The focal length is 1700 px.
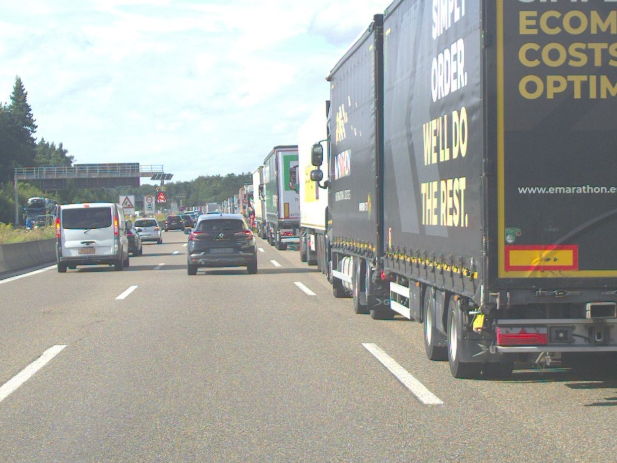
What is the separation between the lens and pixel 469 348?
51.6ft

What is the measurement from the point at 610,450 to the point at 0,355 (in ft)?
29.9

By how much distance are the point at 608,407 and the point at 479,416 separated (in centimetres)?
106

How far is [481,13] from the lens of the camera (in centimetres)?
1306

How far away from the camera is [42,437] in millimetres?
11700

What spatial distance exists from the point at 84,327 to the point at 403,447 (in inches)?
483

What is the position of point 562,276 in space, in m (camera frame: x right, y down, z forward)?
(1.92, 0.34, 12.95)

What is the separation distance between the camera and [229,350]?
19.0 meters

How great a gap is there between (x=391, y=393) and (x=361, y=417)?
5.12 ft

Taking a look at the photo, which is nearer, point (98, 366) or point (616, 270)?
point (616, 270)

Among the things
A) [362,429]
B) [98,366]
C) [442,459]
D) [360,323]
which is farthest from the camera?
[360,323]

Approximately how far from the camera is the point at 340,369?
16509 millimetres

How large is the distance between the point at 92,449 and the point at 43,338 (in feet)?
32.2

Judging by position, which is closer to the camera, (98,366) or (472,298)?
(472,298)

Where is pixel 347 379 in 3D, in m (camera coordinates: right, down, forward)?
(0.35, 1.34, 15.55)

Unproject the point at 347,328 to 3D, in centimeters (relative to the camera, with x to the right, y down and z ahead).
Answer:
(51, 125, 2193)

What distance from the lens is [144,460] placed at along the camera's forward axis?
1069 centimetres

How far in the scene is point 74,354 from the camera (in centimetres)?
1848

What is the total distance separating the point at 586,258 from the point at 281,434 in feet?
9.28

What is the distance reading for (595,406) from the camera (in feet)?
44.0

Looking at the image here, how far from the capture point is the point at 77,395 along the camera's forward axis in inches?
570

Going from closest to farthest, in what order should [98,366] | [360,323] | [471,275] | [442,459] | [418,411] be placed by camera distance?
[442,459] → [418,411] → [471,275] → [98,366] → [360,323]

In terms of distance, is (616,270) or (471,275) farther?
(471,275)
